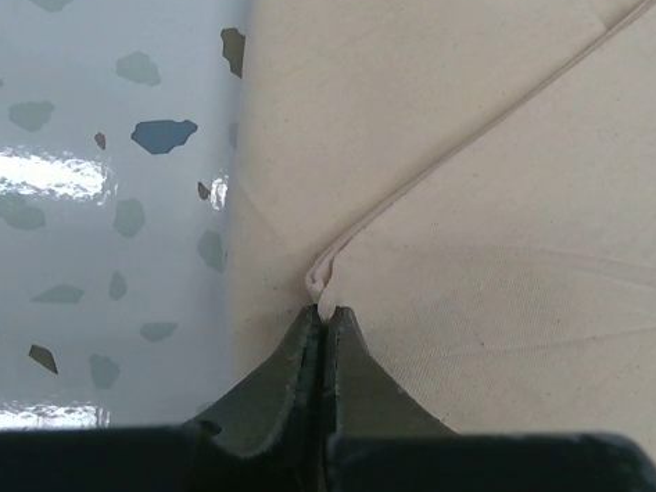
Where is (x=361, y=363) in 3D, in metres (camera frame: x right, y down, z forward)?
(0.006, 0.022, 0.102)

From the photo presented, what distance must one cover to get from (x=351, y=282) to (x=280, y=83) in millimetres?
70

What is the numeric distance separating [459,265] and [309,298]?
0.053 m

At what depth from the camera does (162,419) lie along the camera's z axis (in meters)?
0.174

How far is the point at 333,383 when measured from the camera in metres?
0.094

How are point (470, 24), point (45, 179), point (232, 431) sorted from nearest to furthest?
point (232, 431), point (45, 179), point (470, 24)

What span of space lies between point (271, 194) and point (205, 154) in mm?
25

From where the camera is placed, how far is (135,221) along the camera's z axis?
0.172m

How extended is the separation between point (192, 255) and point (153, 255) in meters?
0.012

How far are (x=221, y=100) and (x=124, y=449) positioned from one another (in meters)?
0.157

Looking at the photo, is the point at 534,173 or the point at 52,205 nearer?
the point at 52,205

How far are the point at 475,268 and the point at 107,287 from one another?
0.394 feet

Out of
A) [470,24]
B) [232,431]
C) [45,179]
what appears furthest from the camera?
[470,24]

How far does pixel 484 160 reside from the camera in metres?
0.187

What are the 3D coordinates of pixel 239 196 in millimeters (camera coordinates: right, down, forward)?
(-29, -16, 178)

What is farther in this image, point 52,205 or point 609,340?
point 609,340

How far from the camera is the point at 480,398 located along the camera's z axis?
186 mm

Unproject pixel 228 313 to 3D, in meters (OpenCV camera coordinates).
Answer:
(-0.032, 0.022, 0.179)

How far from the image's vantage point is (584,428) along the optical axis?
193 millimetres

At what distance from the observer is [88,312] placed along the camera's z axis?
6.66 inches

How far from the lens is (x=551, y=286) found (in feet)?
0.623

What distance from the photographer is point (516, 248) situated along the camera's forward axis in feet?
0.616
